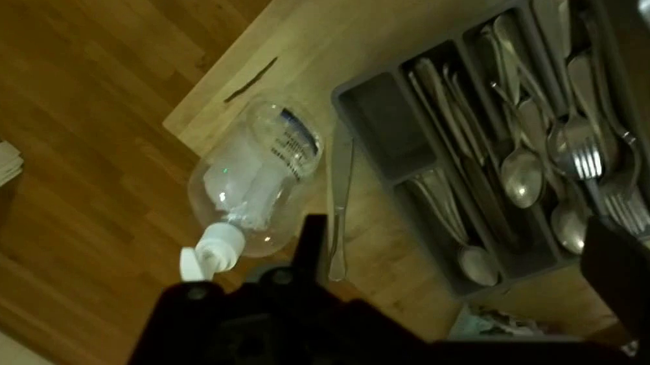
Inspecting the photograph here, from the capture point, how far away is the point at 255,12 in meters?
1.396

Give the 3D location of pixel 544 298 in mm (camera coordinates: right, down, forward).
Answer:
(291, 155, 610)

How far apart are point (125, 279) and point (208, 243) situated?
1942 mm

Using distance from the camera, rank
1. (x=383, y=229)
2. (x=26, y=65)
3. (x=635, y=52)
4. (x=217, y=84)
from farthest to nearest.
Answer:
(x=26, y=65), (x=383, y=229), (x=217, y=84), (x=635, y=52)

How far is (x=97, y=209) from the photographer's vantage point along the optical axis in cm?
190.2

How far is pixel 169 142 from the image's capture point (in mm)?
1685

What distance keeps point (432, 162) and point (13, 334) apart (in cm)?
260.1

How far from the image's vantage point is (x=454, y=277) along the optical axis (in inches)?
22.50

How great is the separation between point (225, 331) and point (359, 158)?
17.53 inches

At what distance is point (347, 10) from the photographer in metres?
0.466

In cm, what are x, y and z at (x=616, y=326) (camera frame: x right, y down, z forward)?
(39.4, 19.5, 61.4)

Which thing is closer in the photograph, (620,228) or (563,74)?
(620,228)

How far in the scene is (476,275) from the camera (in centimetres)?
55.8

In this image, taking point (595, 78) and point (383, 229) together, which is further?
point (383, 229)

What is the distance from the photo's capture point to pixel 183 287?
0.361 feet

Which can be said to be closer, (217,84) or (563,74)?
(563,74)

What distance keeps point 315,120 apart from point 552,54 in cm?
25.1

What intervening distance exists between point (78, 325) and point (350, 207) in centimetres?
217.5

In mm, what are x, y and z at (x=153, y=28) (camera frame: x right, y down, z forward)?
(-513, -463, 1477)

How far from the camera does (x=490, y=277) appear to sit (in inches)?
21.72

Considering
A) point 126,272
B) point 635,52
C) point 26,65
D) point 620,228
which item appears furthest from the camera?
point 126,272

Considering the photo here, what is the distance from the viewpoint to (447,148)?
495 mm

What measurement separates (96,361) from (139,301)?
54.1cm
